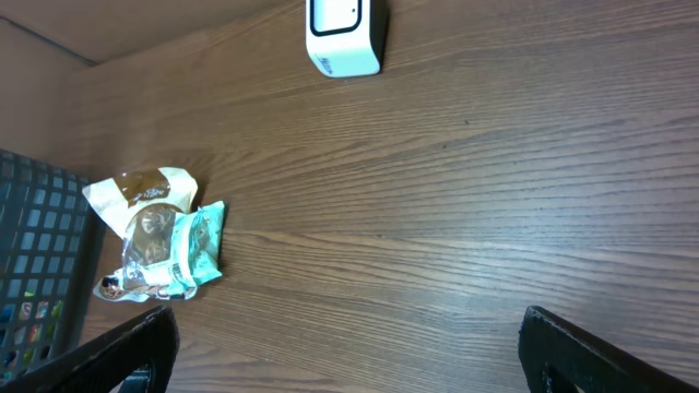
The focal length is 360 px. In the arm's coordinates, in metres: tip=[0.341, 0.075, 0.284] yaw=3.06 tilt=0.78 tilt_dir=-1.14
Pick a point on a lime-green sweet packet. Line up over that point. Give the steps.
Lime-green sweet packet: at (194, 245)
Spot straight below the gripper: (476, 292)
Error right in the image: about -0.362 m
Error up in the image: about 0.057 m
Image right, in the arm's axes = (cos(yaw), sin(yaw)) = (cos(3.06), sin(3.06)) = (-0.997, 0.082)
Image up, in the arm's axes = (-sin(yaw), cos(yaw)) = (-0.082, -0.997)
Move = error right * image right + error up * image up = -0.362 * (-0.997, 0.082) + 0.057 * (-0.082, -0.997) = (0.356, -0.087) m
Target = tip + move = (0.341, 0.075) + (0.356, -0.087) = (0.697, -0.012) m
Distance to move = sqrt(0.356^2 + (-0.087)^2) = 0.366 m
Lined up before the move (within 0.02 m)? 0.366 >= 0.02, so no
